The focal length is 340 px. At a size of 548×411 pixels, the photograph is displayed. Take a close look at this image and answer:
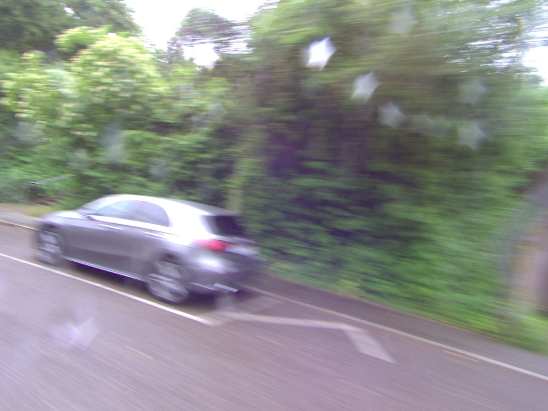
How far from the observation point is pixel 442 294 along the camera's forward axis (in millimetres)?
6522

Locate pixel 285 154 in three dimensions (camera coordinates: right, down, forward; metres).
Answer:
(0.30, -1.20, 8.40)

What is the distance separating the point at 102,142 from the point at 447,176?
992cm

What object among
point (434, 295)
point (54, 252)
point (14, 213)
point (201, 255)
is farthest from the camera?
point (14, 213)

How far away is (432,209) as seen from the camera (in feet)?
22.4

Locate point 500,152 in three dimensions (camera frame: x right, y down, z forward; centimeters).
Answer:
(542, -121, 807)

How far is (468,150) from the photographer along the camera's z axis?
20.8ft

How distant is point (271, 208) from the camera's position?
28.9 ft

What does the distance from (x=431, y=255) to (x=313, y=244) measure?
3.51 metres

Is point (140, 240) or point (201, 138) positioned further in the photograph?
point (201, 138)

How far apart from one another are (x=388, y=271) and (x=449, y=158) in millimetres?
2618

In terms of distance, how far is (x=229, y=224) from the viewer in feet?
16.7

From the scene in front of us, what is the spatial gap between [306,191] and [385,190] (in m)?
1.88

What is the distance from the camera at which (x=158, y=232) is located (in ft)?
16.3

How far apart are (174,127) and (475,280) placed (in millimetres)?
9791

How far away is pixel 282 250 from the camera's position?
880cm

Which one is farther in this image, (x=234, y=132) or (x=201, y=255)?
(x=234, y=132)

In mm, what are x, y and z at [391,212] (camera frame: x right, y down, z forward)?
(2506, 141, 7206)

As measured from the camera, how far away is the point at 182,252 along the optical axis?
15.4 feet

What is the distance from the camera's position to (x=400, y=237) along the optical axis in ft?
24.7

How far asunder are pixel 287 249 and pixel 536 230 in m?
7.55

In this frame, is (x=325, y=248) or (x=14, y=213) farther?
(x=14, y=213)

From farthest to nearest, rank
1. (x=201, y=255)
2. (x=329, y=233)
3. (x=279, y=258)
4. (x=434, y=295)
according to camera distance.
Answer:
(x=329, y=233)
(x=279, y=258)
(x=434, y=295)
(x=201, y=255)
